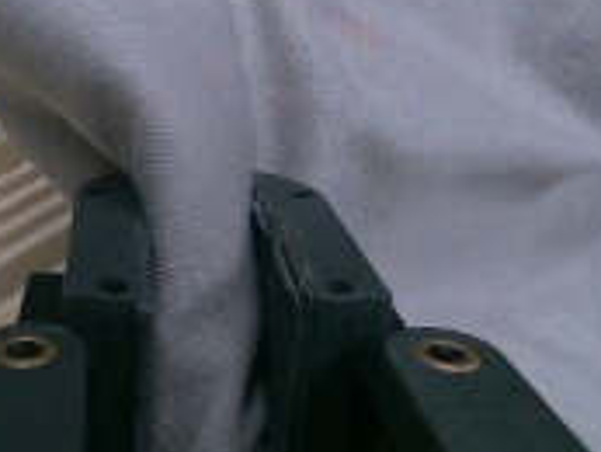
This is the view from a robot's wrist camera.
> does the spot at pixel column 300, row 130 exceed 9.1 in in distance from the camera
No.
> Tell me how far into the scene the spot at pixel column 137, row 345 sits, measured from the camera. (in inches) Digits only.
3.0
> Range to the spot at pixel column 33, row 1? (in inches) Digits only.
3.4
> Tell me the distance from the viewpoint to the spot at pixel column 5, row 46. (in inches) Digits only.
3.5
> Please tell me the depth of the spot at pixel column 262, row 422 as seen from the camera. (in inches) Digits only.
3.6
